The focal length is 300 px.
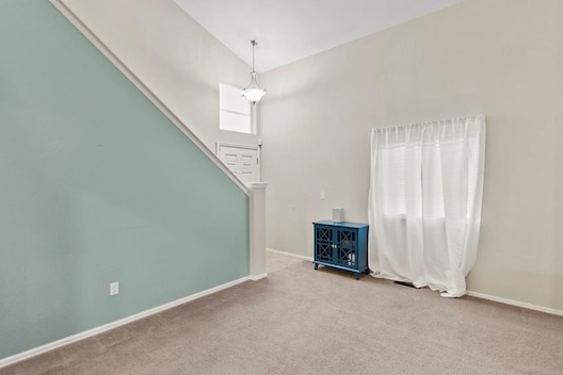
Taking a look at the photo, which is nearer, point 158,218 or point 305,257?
point 158,218

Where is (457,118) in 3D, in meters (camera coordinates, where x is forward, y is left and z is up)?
(3.52, -2.07, 0.81)

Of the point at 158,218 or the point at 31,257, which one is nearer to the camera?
the point at 31,257

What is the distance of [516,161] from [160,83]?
15.8ft

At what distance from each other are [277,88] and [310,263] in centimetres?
320

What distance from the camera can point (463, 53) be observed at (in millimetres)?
3568

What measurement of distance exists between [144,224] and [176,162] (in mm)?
713

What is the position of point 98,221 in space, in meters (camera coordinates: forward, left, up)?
(2.69, 1.61, -0.30)

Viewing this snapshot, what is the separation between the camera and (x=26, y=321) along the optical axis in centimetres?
232

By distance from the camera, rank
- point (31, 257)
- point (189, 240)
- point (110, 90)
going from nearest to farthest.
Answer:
point (31, 257)
point (110, 90)
point (189, 240)

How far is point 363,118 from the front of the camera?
176 inches

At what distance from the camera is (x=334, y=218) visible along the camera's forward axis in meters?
4.69

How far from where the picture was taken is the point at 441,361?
7.28 ft

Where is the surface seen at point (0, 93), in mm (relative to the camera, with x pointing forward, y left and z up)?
(2235, 2031, 682)

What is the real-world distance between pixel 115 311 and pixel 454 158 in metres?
3.92

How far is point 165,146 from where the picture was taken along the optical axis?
10.4ft

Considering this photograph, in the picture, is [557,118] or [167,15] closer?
[557,118]

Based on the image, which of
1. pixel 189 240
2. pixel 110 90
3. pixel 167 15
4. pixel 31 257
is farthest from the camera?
pixel 167 15

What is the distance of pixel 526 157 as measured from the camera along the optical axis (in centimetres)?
316

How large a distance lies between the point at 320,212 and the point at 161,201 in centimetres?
270

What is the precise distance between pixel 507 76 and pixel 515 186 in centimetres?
121

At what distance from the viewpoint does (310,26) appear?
4463 mm

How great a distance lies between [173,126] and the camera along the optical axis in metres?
3.21
